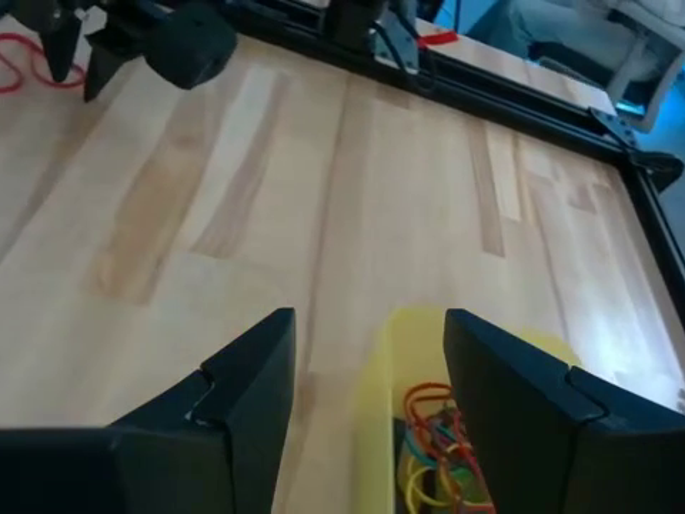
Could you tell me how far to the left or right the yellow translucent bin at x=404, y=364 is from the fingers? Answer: Right 3 centimeters
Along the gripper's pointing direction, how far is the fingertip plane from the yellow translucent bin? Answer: 15 centimeters
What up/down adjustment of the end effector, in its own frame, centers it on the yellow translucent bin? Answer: Down 11 centimeters
